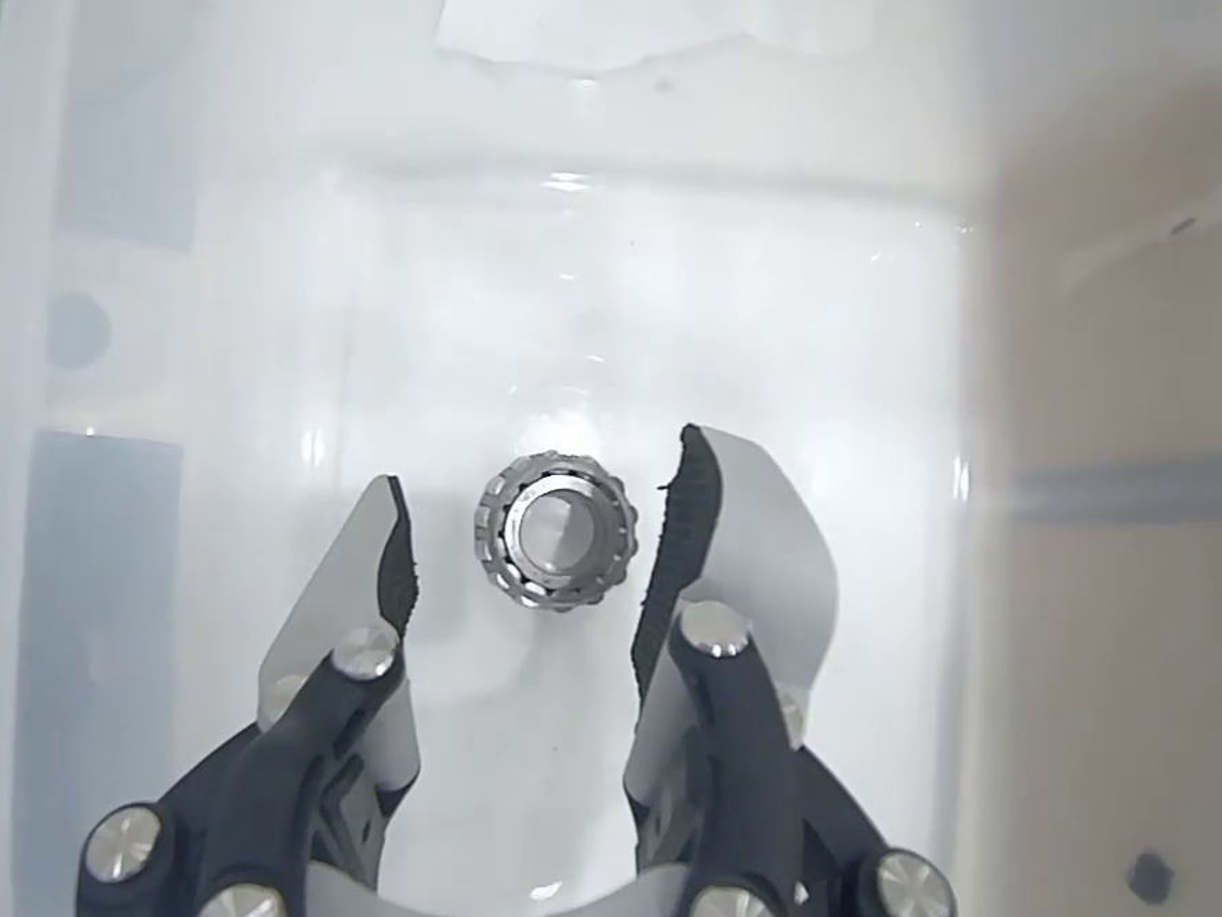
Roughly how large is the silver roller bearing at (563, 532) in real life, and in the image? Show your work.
Actual size: about 3.6 cm
Edges: (475, 532), (634, 532)
Apparent size = 634 - 475 = 159 px
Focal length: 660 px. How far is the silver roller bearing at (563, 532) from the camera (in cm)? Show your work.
Depth = focal length * actual size / apparent size = 660 * 3.6 / 159 = 14.9 cm
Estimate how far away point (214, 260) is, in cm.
16.1
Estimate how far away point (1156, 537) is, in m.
0.120
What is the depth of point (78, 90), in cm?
7.2
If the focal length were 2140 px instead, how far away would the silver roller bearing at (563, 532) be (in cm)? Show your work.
Depth = focal length * actual size / apparent size = 2140 * 3.6 / 159 = 48.5 cm
